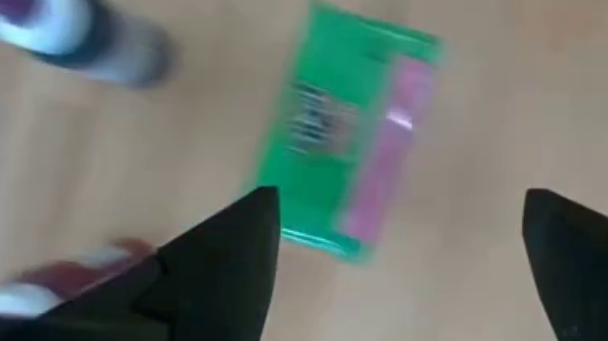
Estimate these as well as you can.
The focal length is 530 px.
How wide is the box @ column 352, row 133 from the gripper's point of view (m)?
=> The box @ column 352, row 133: about 0.038 m.
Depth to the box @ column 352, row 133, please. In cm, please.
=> 14.8 cm.
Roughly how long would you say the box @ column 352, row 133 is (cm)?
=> That's around 6.9 cm.
